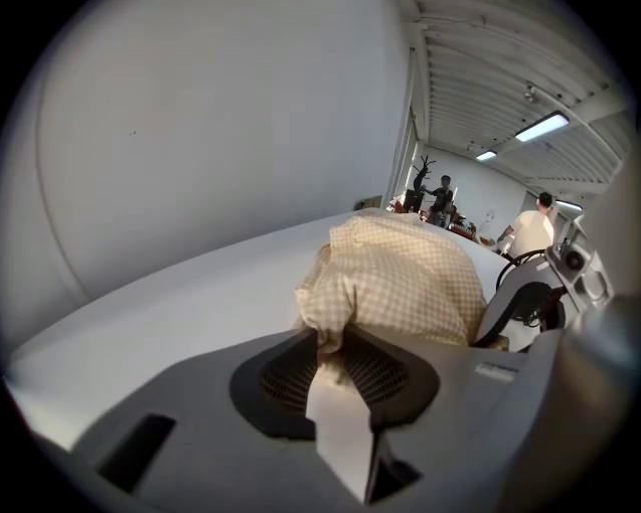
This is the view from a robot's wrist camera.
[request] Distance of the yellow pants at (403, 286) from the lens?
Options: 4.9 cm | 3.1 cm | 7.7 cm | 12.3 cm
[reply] 12.3 cm
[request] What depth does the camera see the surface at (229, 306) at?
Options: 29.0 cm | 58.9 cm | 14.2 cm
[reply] 14.2 cm
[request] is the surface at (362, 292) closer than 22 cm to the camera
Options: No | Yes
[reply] Yes
